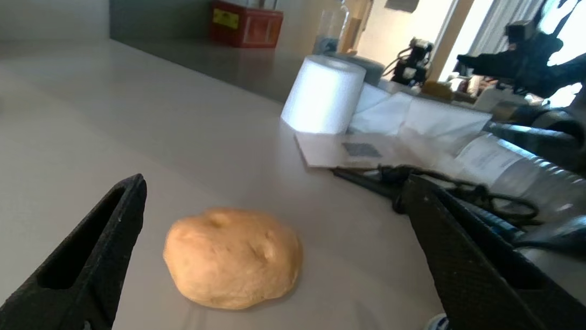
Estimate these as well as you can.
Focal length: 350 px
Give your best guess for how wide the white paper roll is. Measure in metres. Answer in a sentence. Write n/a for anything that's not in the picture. The span of the white paper roll from edge to edge is 0.095 metres.
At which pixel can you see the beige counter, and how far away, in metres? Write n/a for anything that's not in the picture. (36, 162), 0.315 metres
